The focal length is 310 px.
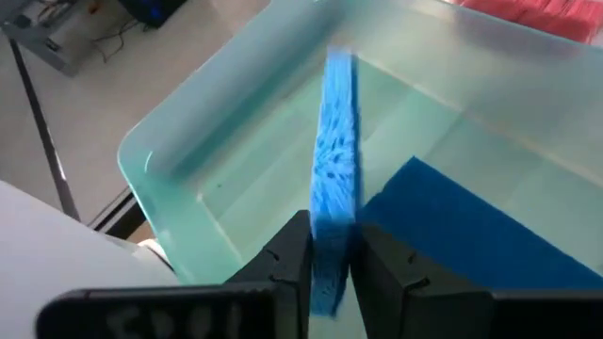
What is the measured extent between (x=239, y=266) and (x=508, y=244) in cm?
15.2

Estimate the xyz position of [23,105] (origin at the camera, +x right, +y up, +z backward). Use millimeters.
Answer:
(-2142, 510, -2303)

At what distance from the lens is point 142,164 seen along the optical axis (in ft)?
0.652

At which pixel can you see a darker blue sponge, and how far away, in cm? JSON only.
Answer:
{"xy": [471, 247], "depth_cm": 14.9}

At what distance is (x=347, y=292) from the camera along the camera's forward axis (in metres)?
0.167

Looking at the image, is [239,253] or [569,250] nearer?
[569,250]

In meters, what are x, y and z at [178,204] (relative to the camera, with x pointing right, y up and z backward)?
(-0.086, -0.022, -0.208)

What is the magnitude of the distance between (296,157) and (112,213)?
1.568m

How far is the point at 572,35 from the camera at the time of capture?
5.39 inches

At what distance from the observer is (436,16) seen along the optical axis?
0.536 feet

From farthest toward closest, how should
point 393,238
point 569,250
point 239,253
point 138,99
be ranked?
1. point 138,99
2. point 239,253
3. point 569,250
4. point 393,238

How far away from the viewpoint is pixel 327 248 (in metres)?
0.085

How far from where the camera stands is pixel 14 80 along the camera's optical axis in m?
2.556

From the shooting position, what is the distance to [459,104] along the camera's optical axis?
195 mm

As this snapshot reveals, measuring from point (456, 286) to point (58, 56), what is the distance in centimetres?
295.7

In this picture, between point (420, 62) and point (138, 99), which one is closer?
point (420, 62)

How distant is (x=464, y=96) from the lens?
189mm

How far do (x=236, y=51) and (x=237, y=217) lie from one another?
11.4 centimetres

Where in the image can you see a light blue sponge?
[336, 160]
